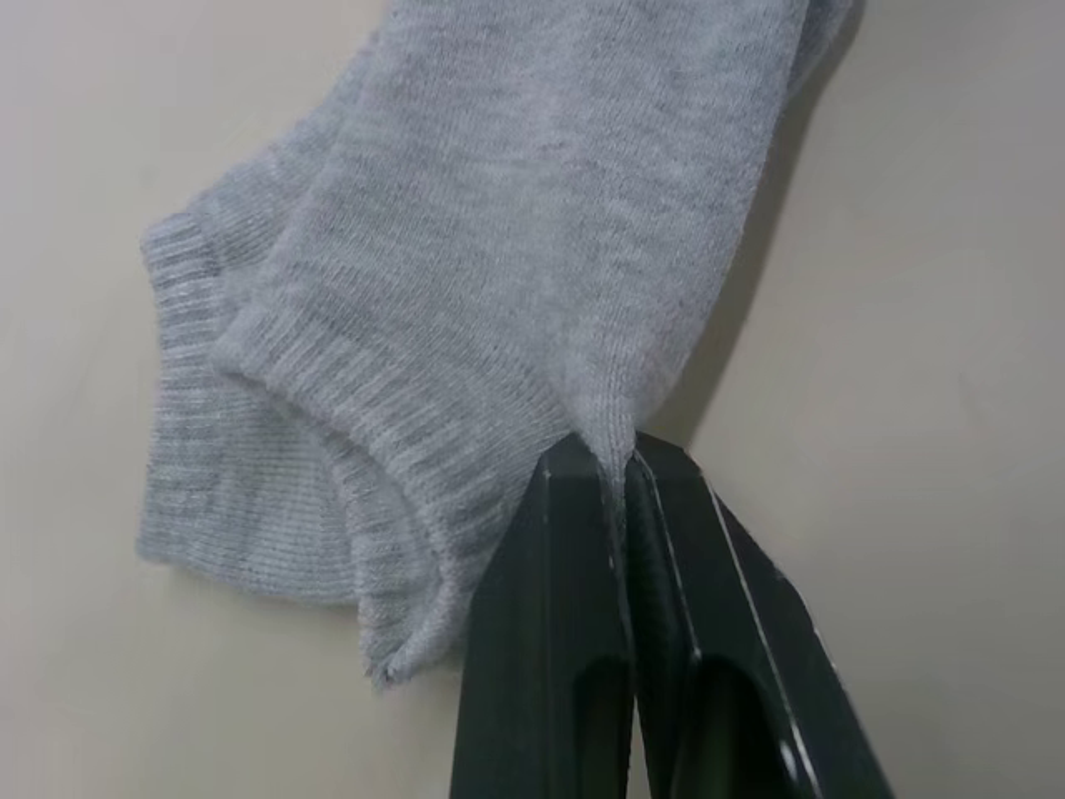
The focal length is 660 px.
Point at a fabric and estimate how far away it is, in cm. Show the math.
Position in the image: (490, 282)
Edges: (313, 180), (677, 375)
Size in pixels = √((677 - 313)² + (375 - 180)²) = 413 px
Physical size ≈ 6.7 cm
Depth = focal length × physical size / size in pixels = 660 × 6.7 / 413 = 10.7 cm
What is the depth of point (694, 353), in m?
0.103
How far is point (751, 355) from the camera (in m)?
0.103
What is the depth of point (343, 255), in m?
0.104
